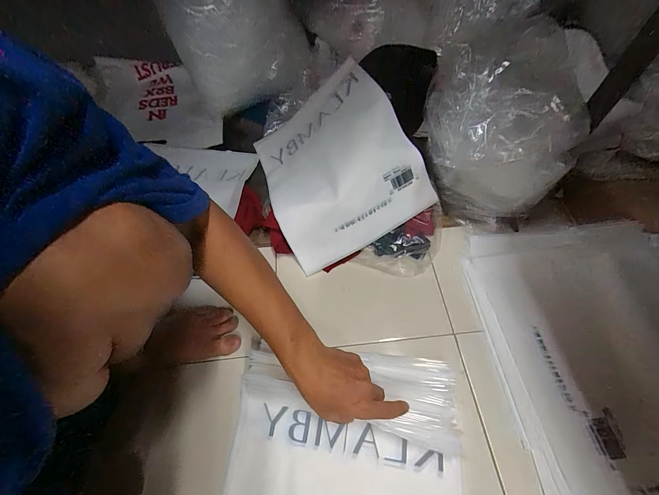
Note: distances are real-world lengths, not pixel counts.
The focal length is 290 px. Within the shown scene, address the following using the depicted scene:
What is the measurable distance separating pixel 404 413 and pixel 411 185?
0.385m

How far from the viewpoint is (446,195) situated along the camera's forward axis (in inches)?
23.14

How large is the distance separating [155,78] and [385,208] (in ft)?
2.812

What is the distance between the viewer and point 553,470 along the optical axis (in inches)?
15.38

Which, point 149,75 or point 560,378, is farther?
point 149,75

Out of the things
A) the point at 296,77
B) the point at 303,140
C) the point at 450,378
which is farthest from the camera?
the point at 296,77

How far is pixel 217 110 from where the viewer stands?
77.4cm

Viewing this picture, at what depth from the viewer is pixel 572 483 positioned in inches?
15.11

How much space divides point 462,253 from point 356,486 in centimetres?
41.2

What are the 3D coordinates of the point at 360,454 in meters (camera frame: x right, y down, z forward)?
(0.042, 0.286, 0.400)

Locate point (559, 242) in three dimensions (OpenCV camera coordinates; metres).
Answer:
(0.419, -0.010, 0.529)

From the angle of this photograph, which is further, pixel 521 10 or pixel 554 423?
pixel 521 10

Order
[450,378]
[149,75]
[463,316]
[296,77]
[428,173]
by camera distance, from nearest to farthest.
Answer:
[450,378]
[463,316]
[428,173]
[296,77]
[149,75]

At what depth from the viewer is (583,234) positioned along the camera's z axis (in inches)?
20.80

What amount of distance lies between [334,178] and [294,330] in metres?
0.318

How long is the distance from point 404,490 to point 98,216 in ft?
1.528

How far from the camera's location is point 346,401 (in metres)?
0.342

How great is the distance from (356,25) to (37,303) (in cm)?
73.9

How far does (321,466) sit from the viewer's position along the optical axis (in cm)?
39.9

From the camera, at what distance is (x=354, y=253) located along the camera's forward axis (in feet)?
1.826

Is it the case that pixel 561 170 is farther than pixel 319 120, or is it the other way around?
pixel 319 120

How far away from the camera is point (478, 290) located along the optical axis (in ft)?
1.720

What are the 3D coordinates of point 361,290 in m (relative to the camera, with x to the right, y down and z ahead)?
(0.060, 0.082, 0.548)
